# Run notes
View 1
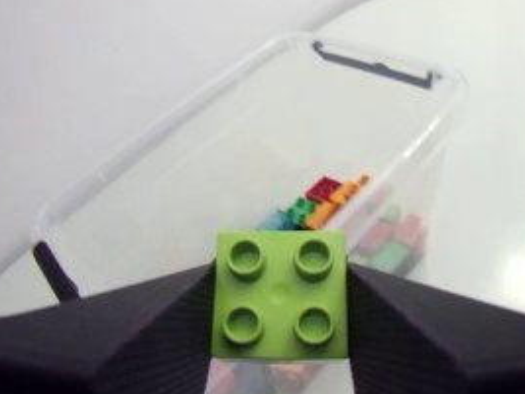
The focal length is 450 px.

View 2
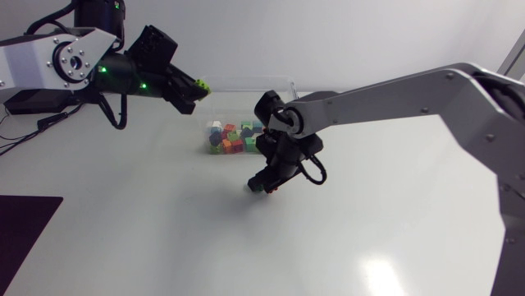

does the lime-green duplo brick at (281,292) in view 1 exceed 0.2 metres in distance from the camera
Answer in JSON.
{"result": false}
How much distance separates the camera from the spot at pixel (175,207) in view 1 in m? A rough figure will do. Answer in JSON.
{"result_m": 0.37}
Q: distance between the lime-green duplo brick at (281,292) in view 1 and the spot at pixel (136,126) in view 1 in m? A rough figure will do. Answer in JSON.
{"result_m": 0.56}
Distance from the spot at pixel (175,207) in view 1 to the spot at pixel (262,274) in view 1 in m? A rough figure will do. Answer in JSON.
{"result_m": 0.27}
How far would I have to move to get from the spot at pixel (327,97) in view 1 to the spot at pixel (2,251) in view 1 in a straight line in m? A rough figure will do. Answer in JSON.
{"result_m": 0.47}
